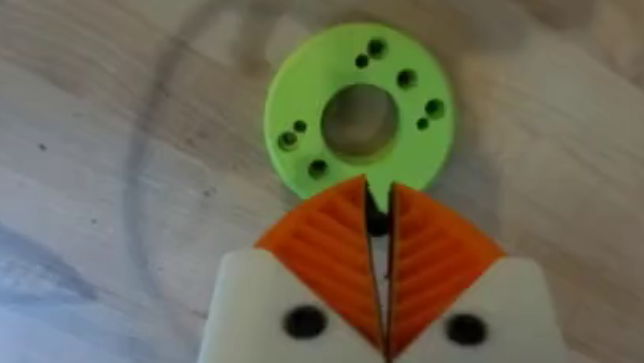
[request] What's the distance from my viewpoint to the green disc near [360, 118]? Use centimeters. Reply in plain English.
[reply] The distance between the lens and the green disc near [360, 118] is 27.7 centimeters.
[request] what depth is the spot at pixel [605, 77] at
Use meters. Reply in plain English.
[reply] The camera sees the spot at pixel [605, 77] at a depth of 0.278 meters.
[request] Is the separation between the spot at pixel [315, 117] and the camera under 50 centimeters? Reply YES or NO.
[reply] YES
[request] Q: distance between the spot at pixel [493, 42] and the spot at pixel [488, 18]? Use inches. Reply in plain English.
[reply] The segment joining the spot at pixel [493, 42] and the spot at pixel [488, 18] has a length of 0.5 inches.
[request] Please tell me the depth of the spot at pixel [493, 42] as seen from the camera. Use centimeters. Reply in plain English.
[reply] From the lens, the spot at pixel [493, 42] is about 27.2 centimeters away.
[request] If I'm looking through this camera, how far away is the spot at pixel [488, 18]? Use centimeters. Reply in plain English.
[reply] The range from the camera to the spot at pixel [488, 18] is 26.9 centimeters.
